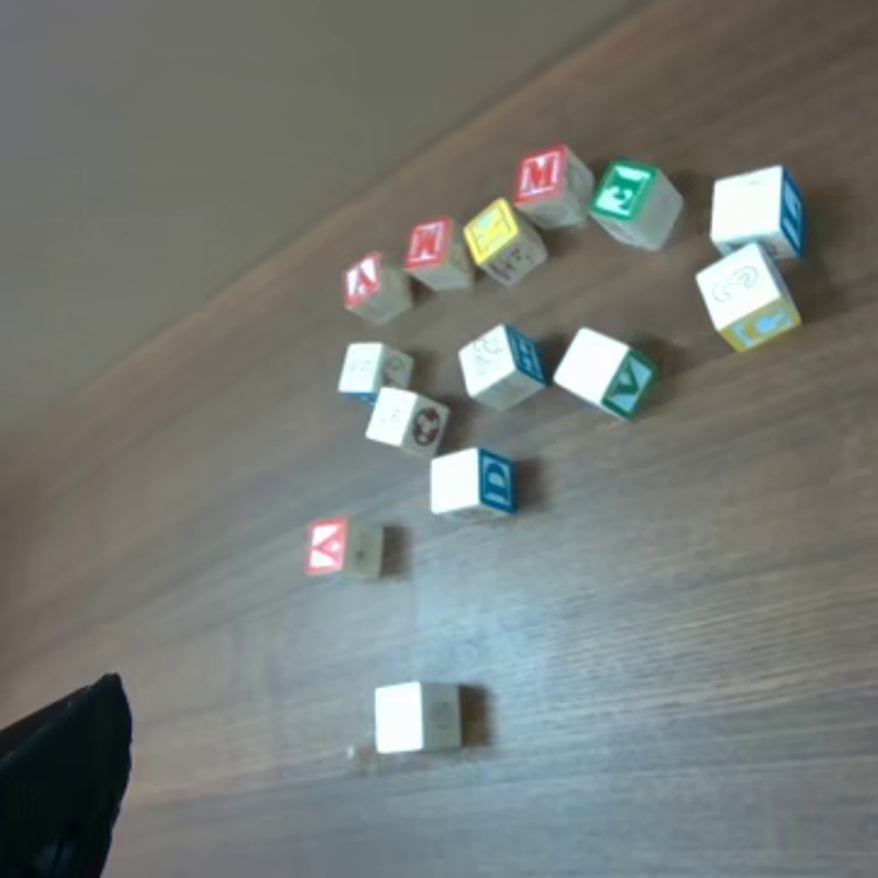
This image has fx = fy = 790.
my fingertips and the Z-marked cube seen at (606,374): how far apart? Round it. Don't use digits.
Twenty-eight centimetres
